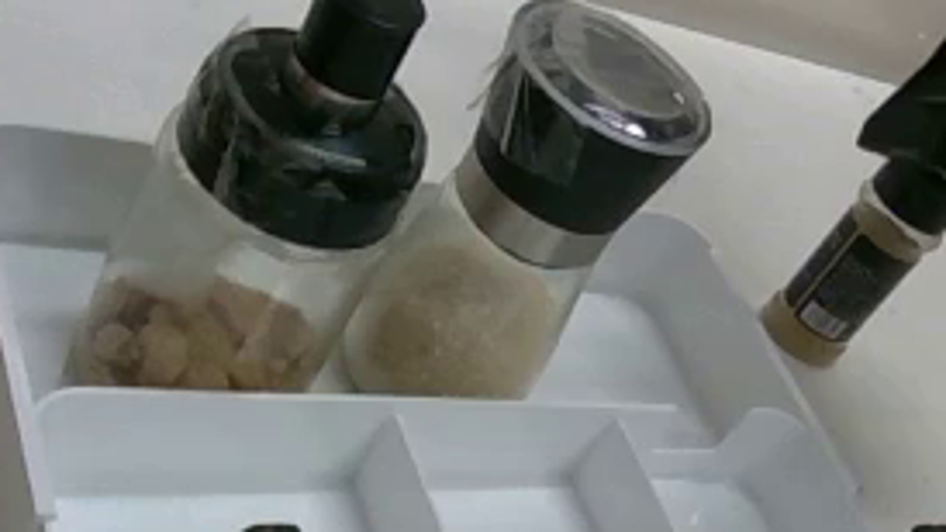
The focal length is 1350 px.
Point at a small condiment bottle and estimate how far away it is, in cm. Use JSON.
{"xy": [291, 153], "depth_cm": 31.1}
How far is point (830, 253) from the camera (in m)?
0.563
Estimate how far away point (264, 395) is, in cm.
35.5
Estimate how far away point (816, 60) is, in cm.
87.5
